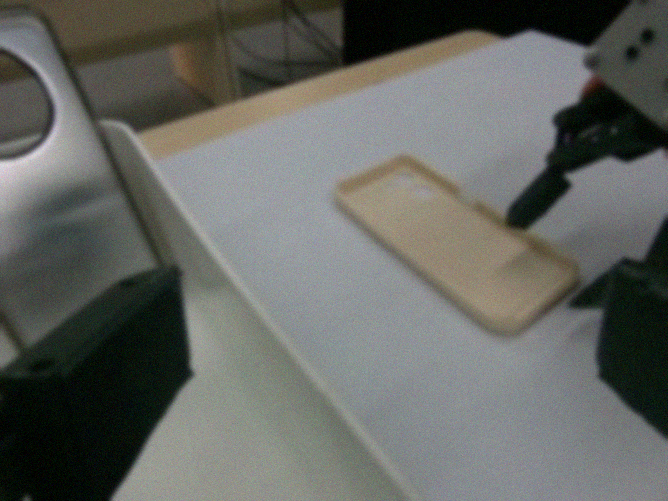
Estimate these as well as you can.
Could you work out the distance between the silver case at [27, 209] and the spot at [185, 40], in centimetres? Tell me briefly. Best guess: 160.6 cm.
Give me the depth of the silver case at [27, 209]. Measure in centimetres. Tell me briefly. Looks like 22.8 cm.
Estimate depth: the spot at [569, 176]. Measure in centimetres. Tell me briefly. Looks like 36.6 cm.
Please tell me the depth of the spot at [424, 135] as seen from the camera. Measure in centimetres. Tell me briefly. 41.9 cm, roughly.
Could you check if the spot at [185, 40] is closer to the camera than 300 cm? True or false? true
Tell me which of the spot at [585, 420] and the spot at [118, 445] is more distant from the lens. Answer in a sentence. The spot at [585, 420] is more distant.
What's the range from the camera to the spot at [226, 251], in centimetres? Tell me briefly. Approximately 30.7 cm.
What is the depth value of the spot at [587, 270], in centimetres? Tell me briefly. About 28.7 cm.
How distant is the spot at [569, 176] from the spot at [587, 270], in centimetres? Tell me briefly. ~11.3 cm
